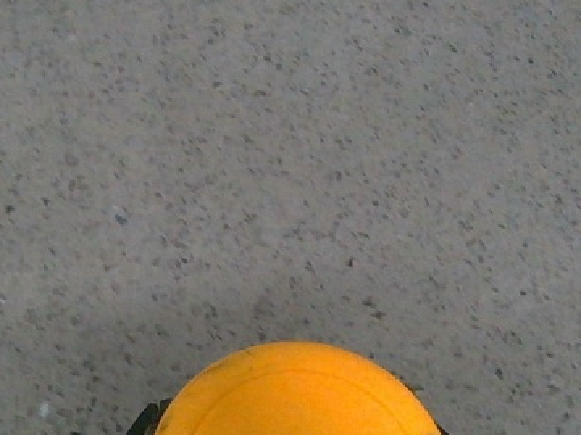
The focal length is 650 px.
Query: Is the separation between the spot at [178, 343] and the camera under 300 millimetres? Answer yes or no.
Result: yes
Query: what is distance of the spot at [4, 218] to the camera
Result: 178 millimetres
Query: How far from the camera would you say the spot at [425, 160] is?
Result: 230 millimetres
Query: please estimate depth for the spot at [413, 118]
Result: 241 millimetres
